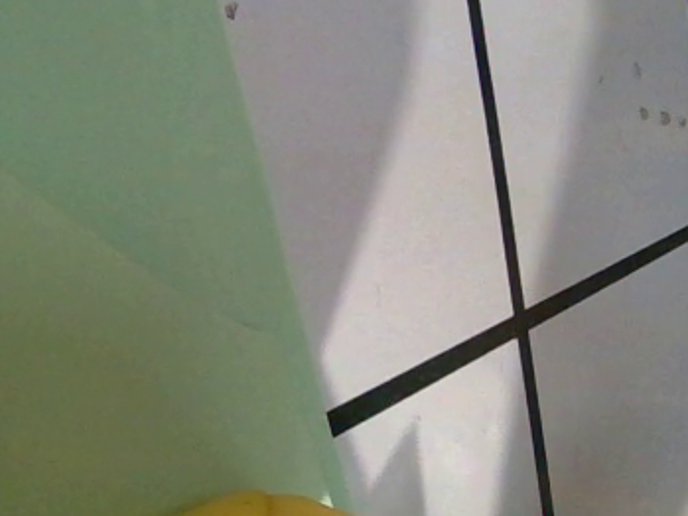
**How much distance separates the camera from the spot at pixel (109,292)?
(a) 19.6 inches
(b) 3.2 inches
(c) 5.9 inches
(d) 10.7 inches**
(b)

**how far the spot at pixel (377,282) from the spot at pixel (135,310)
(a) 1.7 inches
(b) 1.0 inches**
(a)

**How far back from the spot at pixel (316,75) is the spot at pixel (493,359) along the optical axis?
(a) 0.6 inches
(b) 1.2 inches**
(b)

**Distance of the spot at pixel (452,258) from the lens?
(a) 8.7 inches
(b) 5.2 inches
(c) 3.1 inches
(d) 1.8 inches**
(b)

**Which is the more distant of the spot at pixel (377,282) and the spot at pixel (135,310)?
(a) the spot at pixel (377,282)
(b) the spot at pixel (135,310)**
(a)

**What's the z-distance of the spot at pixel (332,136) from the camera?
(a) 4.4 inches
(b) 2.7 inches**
(a)

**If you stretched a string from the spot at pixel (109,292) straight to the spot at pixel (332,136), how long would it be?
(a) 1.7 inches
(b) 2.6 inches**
(a)

